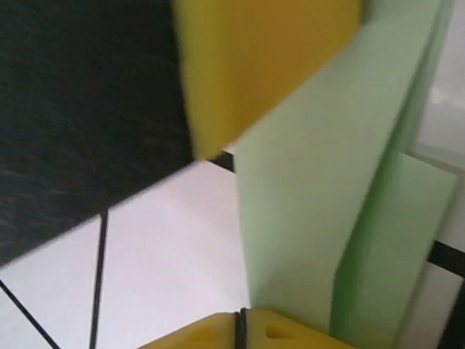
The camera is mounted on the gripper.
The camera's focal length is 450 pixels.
Using the gripper's own axes, the move from the fingertips to the folded paper at [323, 212] is 1.5 cm to the right, 2.7 cm up and 0.5 cm forward.
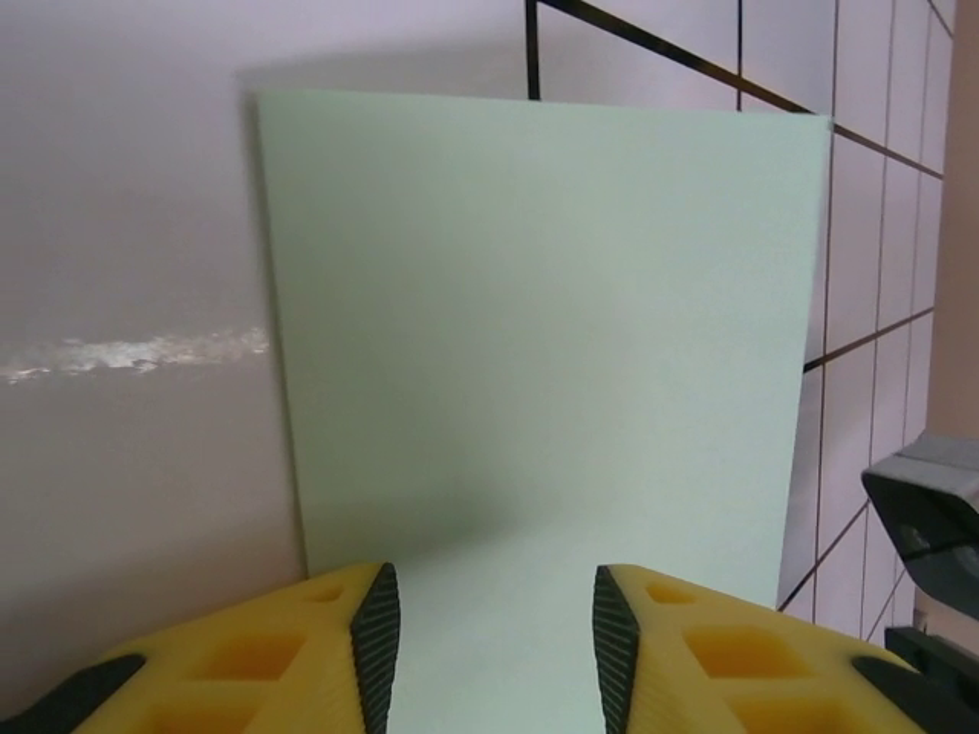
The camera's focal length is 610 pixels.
Using the gripper's own axes, the move from the fingertips to the sheet at [536, 321] is 0.7 cm to the right, 3.1 cm up and 3.4 cm forward.
